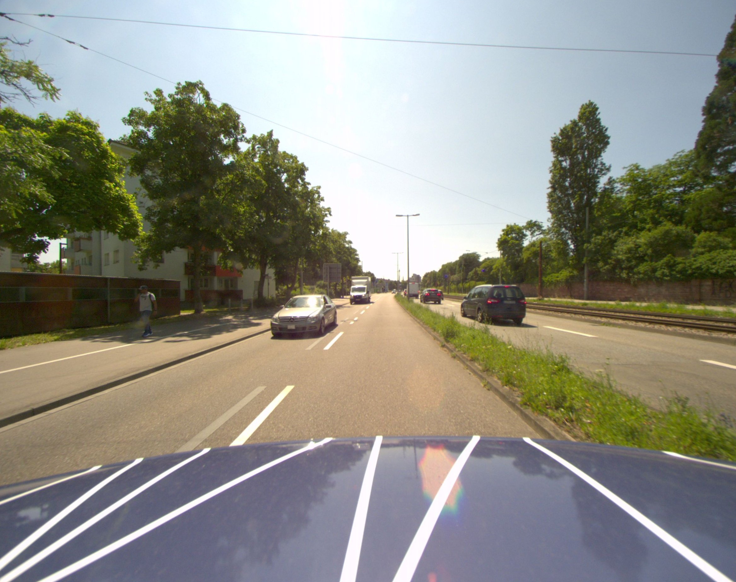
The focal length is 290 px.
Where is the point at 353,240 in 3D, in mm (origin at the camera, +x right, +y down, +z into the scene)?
(-3112, -10900, 62925)

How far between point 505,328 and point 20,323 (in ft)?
60.6

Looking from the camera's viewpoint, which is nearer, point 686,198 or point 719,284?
point 719,284

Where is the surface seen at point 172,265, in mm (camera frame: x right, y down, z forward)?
(-18947, -2432, 28724)

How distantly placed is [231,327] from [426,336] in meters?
8.55

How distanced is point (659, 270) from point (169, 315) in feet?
118

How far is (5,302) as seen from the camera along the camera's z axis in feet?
33.7

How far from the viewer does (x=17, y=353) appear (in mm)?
7882

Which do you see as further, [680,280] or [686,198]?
[686,198]

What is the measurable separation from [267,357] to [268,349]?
1.04 metres

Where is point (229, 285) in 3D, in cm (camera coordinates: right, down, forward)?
(-1589, -58, 3393)

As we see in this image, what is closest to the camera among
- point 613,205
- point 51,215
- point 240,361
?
point 240,361

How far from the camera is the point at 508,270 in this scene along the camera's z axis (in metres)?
52.9

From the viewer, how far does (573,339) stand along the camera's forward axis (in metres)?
9.39

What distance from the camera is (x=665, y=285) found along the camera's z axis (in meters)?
22.2

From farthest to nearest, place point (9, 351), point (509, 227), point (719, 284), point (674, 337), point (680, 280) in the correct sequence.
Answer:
point (509, 227) → point (680, 280) → point (719, 284) → point (674, 337) → point (9, 351)

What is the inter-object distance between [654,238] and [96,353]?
1385 inches

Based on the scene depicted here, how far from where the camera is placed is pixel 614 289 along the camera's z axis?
2771 cm

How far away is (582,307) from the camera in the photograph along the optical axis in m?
23.9

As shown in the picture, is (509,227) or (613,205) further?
(509,227)

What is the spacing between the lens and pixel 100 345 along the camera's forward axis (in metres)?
8.85

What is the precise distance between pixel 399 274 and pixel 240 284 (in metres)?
30.0

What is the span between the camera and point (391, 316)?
18.6 m
